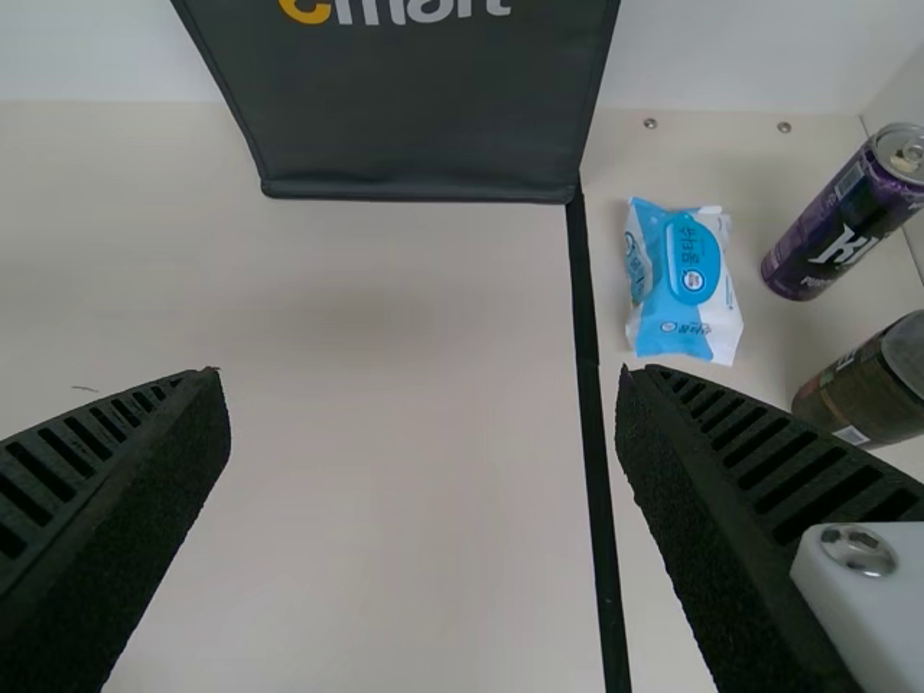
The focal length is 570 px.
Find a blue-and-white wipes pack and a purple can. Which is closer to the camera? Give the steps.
Blue-and-white wipes pack: at (685, 303), depth ≈ 44.0 cm
Purple can: at (874, 194), depth ≈ 38.7 cm
Compare the depths: 38.7 < 44.0
Closer: purple can
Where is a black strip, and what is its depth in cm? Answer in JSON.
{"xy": [579, 231], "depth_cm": 53.1}
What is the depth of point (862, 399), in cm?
37.4
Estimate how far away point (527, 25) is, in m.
0.387
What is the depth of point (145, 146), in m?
0.569
